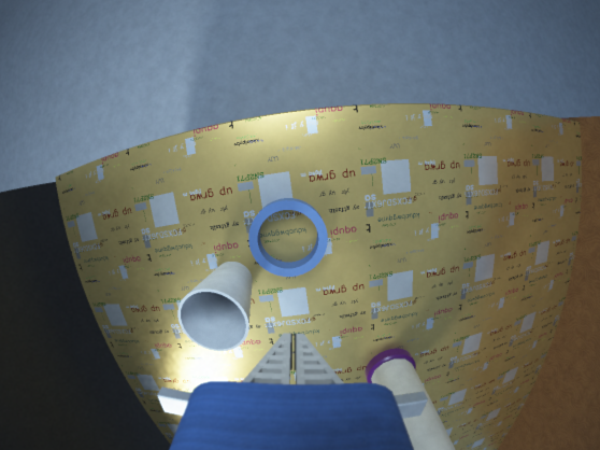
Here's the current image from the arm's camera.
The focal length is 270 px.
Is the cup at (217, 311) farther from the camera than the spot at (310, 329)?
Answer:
No
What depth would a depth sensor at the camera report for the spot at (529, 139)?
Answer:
Maybe 13.0 inches.
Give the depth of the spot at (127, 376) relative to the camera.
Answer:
The camera is 16.5 inches from the spot at (127, 376).
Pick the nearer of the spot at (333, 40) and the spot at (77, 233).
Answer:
That's the spot at (77, 233).
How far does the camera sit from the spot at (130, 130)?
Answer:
It's roughly 46.6 inches from the lens.
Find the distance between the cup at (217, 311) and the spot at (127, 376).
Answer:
They're about 12.8 inches apart.
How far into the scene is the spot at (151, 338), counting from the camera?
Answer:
Around 15.6 inches.
